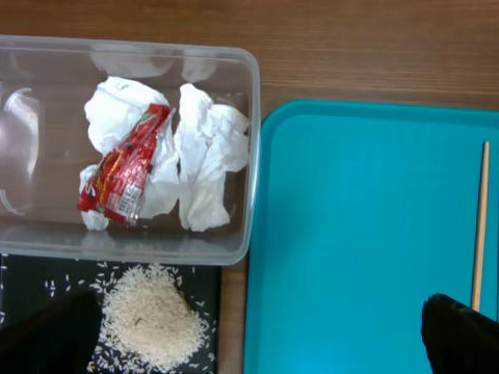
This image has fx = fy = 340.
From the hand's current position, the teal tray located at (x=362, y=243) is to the right.
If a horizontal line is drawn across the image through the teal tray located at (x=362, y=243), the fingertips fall below it.
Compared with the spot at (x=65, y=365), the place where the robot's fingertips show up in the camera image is higher.
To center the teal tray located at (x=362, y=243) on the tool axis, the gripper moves 0.111 m to the right and 0.150 m down.
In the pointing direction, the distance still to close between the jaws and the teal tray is 0.242 m.
